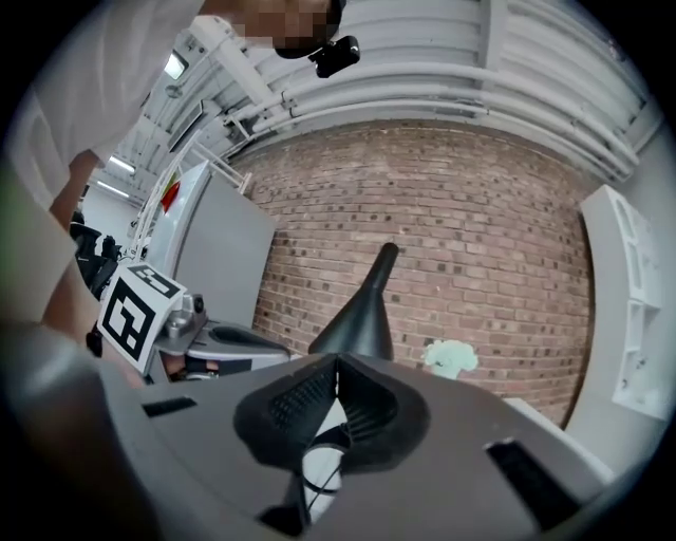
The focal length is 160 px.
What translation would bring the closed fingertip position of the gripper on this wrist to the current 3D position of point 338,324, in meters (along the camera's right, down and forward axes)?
(0.005, 0.044, 0.159)

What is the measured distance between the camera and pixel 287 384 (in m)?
0.06

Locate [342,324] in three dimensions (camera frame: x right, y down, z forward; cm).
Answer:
(0.5, 9.6, 26.2)

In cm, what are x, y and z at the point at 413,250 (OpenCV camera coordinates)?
(36.5, -8.7, 74.6)

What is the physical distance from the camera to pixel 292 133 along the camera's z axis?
1364mm

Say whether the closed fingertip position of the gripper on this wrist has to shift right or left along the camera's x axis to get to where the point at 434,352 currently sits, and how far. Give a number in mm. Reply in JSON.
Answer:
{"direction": "right", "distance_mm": 236}

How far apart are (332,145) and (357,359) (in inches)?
57.79

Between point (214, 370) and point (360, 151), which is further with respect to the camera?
point (360, 151)

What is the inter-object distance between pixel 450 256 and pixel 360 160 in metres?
0.85

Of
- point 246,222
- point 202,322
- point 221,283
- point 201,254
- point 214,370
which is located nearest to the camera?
point 214,370

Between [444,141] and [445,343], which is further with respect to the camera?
[444,141]

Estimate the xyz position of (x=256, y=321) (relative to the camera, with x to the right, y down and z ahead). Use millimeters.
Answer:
(-546, 348, 945)

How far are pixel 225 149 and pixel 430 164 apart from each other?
234.7 cm

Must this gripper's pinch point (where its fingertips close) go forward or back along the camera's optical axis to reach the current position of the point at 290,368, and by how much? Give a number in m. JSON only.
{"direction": "back", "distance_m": 0.026}

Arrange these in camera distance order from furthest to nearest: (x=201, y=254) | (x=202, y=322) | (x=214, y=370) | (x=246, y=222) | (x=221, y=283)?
(x=246, y=222) > (x=221, y=283) > (x=201, y=254) > (x=202, y=322) > (x=214, y=370)

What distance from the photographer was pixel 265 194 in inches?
47.31

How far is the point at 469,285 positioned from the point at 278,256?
108.5 centimetres

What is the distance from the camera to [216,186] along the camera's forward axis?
1.814 feet

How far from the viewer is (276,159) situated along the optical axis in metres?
1.31

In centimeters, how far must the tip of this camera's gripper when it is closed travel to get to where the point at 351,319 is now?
16.1

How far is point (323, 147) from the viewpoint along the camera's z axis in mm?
1130

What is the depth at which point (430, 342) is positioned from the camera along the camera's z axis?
0.63 meters

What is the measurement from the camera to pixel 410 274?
28.59 inches

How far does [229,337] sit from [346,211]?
2.865 ft

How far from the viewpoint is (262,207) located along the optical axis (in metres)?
1.17

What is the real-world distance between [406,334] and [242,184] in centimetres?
169.6
